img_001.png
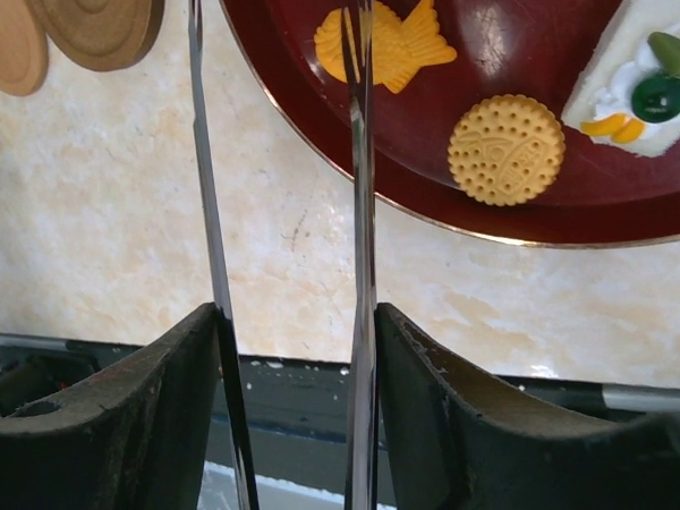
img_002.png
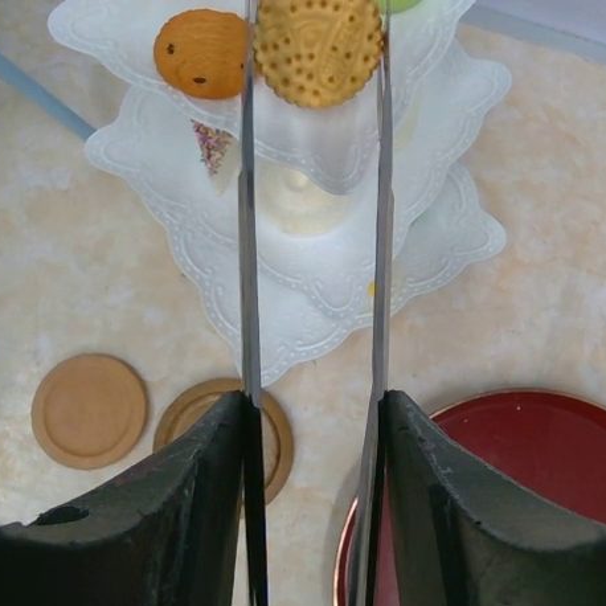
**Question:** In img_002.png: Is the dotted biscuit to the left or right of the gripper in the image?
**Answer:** left

